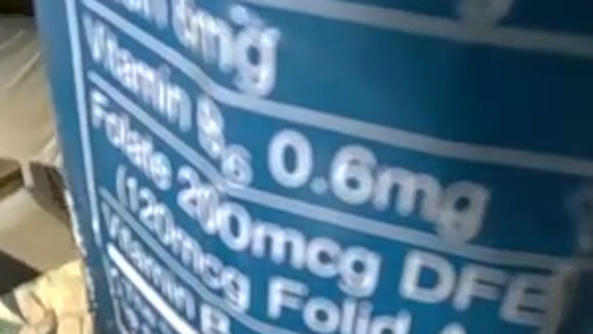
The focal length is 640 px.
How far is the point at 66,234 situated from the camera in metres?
0.861

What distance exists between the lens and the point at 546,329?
50 mm

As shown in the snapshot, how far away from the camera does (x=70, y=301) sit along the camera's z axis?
2156mm

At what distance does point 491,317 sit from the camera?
0.050 meters

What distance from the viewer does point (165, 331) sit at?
6.0 centimetres
